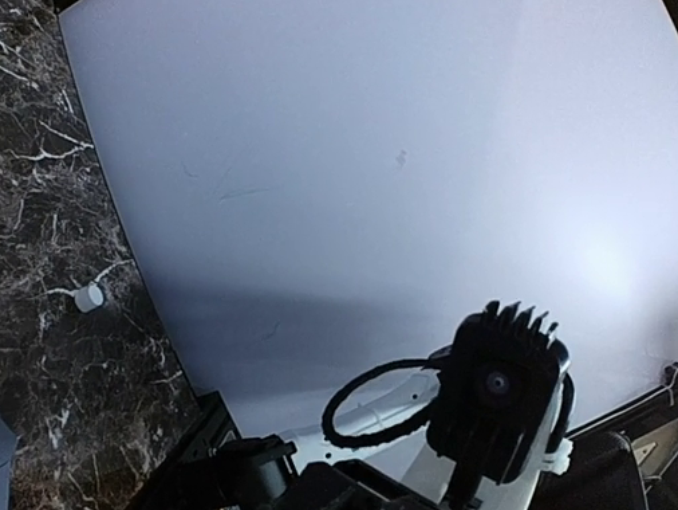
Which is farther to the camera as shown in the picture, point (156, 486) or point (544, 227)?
point (544, 227)

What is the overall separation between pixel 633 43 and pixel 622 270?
36.7cm

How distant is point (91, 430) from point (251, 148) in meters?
0.44

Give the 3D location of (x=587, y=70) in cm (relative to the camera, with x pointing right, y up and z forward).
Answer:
(38.4, 28.6, 60.3)

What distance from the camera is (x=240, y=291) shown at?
0.67 meters

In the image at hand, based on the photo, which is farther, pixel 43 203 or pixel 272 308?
pixel 272 308

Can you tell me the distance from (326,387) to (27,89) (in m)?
0.59

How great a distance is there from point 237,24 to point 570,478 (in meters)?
0.69

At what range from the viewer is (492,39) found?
2.003 feet

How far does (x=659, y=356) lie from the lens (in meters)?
0.64

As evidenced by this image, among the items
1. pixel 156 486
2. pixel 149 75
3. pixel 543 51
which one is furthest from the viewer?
pixel 149 75

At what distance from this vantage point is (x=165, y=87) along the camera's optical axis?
2.119 ft

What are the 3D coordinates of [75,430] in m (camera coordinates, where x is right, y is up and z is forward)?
(-0.241, -0.159, 0.352)

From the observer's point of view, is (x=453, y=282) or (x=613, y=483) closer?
(x=613, y=483)

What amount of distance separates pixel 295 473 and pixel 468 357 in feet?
1.20

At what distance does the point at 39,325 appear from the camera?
360mm

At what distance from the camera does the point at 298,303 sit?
668 mm

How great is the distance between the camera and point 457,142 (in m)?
0.63

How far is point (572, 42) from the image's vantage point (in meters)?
0.60

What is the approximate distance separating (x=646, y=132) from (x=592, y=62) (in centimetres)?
13.8

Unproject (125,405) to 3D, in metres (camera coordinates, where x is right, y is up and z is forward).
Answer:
(-0.232, -0.163, 0.444)

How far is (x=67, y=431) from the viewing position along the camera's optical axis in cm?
34.1

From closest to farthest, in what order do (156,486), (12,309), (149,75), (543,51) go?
(12,309), (156,486), (543,51), (149,75)
